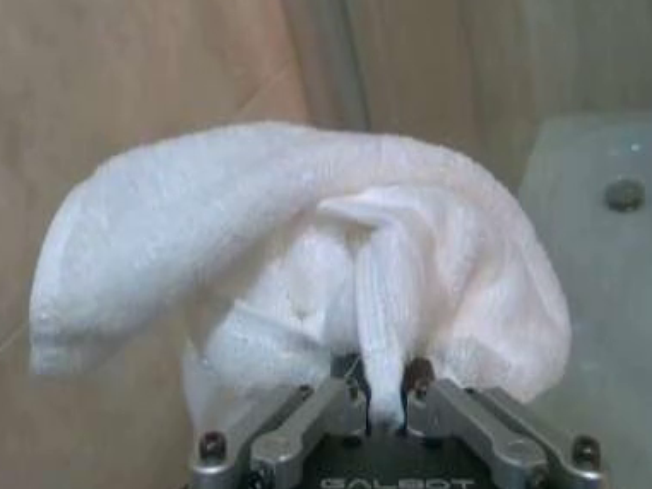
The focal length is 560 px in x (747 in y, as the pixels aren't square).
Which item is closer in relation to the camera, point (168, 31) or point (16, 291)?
point (16, 291)

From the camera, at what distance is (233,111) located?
36.3 centimetres

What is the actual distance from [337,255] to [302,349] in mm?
27

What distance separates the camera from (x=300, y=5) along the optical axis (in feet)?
1.327

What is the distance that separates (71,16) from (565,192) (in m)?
0.331

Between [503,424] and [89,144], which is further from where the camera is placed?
[89,144]

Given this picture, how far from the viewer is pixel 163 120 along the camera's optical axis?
317 millimetres

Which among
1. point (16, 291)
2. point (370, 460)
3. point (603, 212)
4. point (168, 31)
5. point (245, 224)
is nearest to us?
point (370, 460)

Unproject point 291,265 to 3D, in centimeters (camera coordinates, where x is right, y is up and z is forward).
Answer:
(-1.1, -0.5, 19.4)

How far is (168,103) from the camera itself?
319 mm

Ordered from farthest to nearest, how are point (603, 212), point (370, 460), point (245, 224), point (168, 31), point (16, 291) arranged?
point (603, 212)
point (168, 31)
point (16, 291)
point (245, 224)
point (370, 460)

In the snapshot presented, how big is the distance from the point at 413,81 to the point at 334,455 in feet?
1.025

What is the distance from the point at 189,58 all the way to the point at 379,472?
0.250 m

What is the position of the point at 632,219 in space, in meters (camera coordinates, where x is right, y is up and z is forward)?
(0.218, 0.013, 0.385)

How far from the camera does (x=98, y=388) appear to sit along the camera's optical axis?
29.1cm

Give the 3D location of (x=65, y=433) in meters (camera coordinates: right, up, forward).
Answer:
(-0.122, -0.066, 0.276)

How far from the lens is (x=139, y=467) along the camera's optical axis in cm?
31.2

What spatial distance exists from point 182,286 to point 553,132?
0.299 m

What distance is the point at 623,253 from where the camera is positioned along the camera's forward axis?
39.8cm

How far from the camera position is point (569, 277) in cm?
42.6

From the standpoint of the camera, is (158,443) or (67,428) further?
(158,443)

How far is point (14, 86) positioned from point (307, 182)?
14.8 cm

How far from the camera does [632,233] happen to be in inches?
15.31
